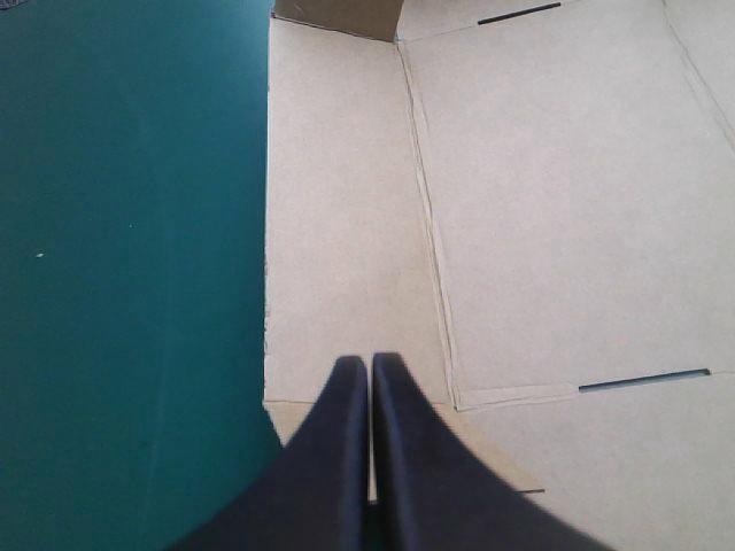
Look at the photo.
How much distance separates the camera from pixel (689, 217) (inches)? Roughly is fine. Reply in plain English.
Measured from the camera, pixel (689, 217) is 12 inches away.
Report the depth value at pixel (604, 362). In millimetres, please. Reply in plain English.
Seen from the camera, pixel (604, 362) lies at a depth of 279 millimetres.
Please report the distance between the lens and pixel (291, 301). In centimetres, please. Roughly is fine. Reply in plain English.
Seen from the camera, pixel (291, 301) lies at a depth of 29 centimetres.
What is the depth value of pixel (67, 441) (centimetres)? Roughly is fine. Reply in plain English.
The distance from the camera to pixel (67, 441) is 33 centimetres.
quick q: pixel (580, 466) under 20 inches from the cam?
Yes.
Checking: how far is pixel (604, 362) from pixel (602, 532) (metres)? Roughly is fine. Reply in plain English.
In the real scene, pixel (604, 362) and pixel (602, 532) are separated by 0.08 metres, point to point.
